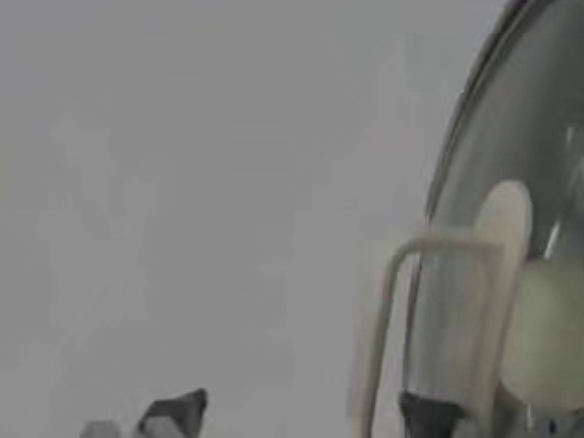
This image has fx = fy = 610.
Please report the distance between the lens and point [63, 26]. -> about 0.482 metres
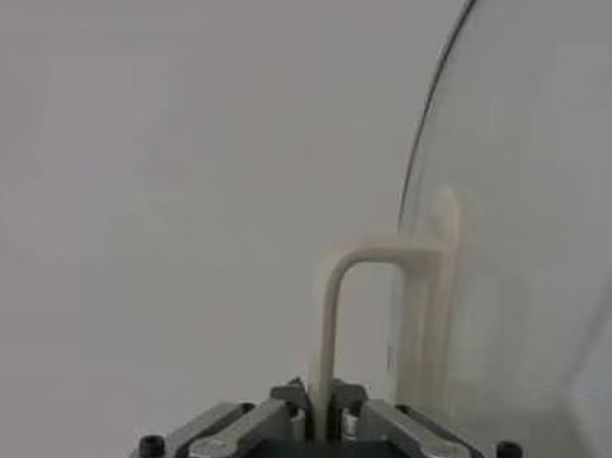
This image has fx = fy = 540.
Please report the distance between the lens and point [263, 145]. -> about 0.487 metres
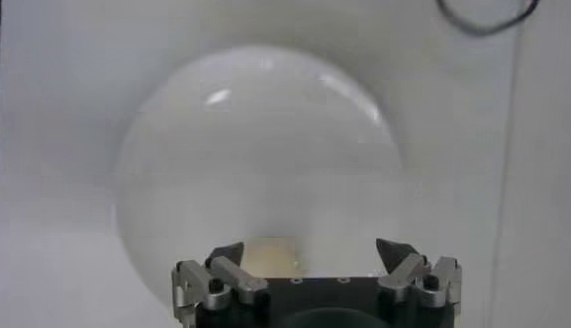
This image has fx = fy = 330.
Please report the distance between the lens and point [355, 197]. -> about 0.381 metres
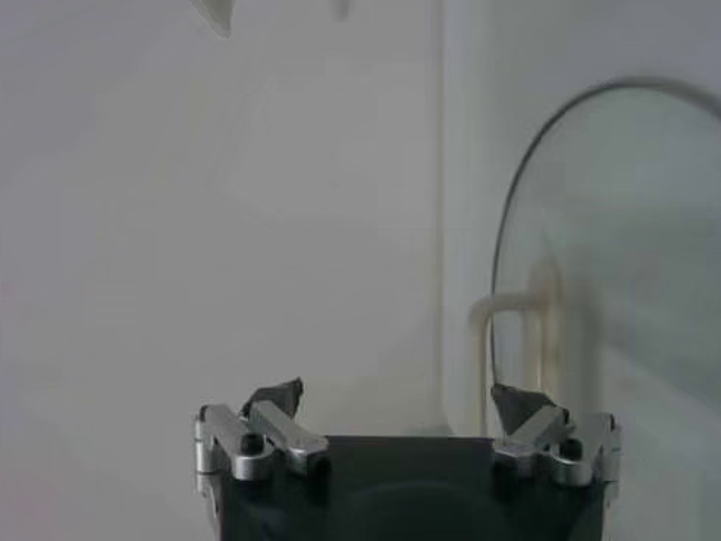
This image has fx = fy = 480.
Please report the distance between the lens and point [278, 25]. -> about 0.497 metres
